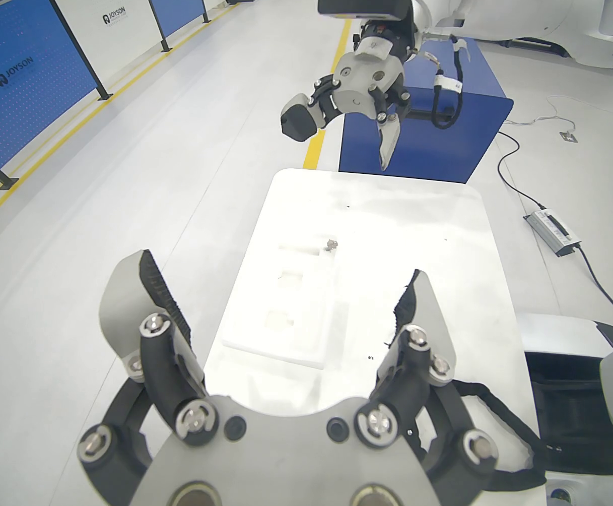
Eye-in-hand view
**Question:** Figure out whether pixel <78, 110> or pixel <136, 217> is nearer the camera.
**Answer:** Pixel <136, 217>.

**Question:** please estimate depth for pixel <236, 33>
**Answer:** 354 cm.

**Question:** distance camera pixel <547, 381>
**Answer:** 72 cm.

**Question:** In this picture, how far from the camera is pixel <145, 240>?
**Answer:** 136 cm.

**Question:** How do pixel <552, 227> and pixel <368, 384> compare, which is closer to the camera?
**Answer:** Pixel <368, 384>.

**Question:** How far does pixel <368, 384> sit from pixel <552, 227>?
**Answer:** 156 cm.

